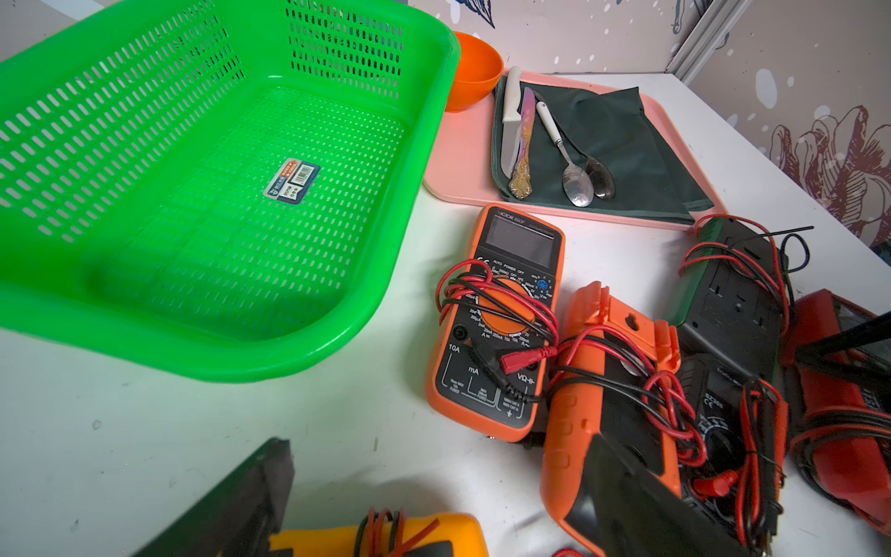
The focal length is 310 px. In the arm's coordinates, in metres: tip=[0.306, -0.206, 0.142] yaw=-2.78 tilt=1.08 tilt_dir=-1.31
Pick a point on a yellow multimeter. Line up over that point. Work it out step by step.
Yellow multimeter: at (423, 533)
Spot straight below the gripper: (405, 475)
Offset right in the image ≈ 0.008 m
Offset up in the image ≈ -0.025 m
Image right, in the arm's axes = (cos(yaw), sin(yaw)) = (cos(-2.78), sin(-2.78)) = (-0.935, -0.354)
Image up, in the arm's axes = (-sin(yaw), cos(yaw)) = (0.354, -0.935)
Move = offset right * image right + offset up * image up = 0.008 * (-0.935, -0.354) + (-0.025) * (0.354, -0.935) = (-0.016, 0.021) m
New position = tip + move = (0.306, -0.206) + (-0.016, 0.021) = (0.290, -0.185) m
Distance to move = sqrt((-0.016)^2 + 0.021^2) = 0.026 m
Lined up to begin with (within 0.02 m)? 0.026 >= 0.02, so no
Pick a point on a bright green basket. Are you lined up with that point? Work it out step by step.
Bright green basket: at (240, 365)
Spot straight below the gripper: (405, 475)
Offset right in the image ≈ -0.078 m
Offset up in the image ≈ 0.032 m
Image right, in the arm's axes = (cos(yaw), sin(yaw)) = (cos(-2.78), sin(-2.78)) = (-0.935, -0.354)
Image up, in the arm's axes = (-sin(yaw), cos(yaw)) = (0.354, -0.935)
Move = offset right * image right + offset up * image up = -0.078 * (-0.935, -0.354) + 0.032 * (0.354, -0.935) = (0.084, -0.002) m
New position = tip + move = (0.306, -0.206) + (0.084, -0.002) = (0.390, -0.208) m
Distance to move = sqrt(0.084^2 + (-0.002)^2) = 0.084 m
Lined up (within 0.02 m)? 0.084 >= 0.02, so no
